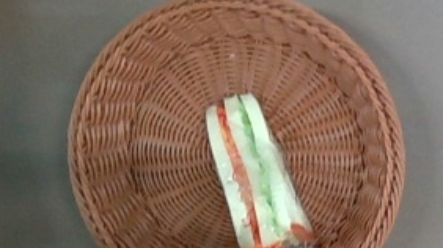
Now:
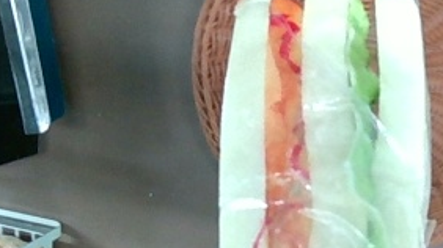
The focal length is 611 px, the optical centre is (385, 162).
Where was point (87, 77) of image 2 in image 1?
out of view
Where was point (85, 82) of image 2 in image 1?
out of view
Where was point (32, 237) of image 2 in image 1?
out of view
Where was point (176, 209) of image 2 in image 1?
out of view
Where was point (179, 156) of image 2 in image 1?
out of view
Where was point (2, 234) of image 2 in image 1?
out of view
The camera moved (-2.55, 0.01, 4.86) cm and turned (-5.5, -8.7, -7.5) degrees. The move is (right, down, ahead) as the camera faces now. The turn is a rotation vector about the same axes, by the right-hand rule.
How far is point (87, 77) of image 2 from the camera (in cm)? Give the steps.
Match in image 1: out of view, so can't triangulate
Estimated depth ~ 59.0 cm
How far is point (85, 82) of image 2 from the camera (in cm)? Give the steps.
Match in image 1: out of view, so can't triangulate
Estimated depth ~ 59.1 cm
